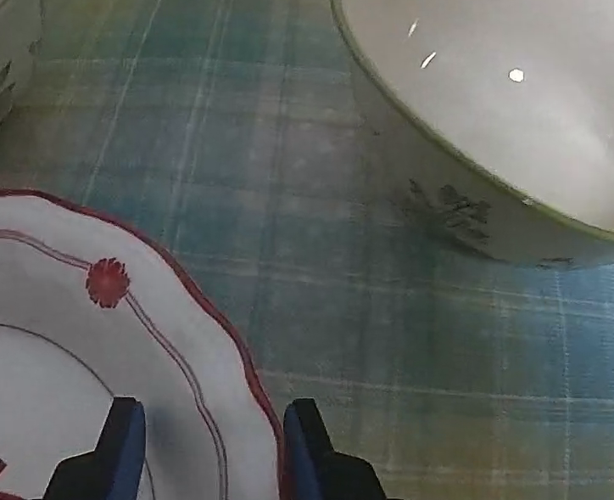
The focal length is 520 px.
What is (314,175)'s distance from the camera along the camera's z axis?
0.176 metres

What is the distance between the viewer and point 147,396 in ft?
0.391

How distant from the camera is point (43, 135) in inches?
6.96

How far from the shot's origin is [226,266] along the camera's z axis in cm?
15.8

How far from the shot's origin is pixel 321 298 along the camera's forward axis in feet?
0.512

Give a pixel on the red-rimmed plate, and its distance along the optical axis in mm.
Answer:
(13,346), 130 mm

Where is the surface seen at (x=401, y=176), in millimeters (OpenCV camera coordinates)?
(25, -19, 133)

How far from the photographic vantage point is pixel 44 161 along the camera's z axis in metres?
0.171

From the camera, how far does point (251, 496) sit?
100mm

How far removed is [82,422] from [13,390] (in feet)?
0.078

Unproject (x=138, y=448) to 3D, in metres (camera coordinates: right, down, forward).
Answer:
(-0.035, 0.042, 0.101)

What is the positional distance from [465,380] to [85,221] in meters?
0.116

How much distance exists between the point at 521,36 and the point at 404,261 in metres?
0.089

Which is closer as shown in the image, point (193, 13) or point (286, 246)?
point (286, 246)

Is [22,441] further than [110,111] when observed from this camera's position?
No

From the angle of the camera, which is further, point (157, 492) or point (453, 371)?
point (453, 371)

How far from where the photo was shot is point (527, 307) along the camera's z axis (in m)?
0.161

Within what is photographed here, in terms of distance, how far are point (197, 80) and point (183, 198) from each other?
5.5 cm
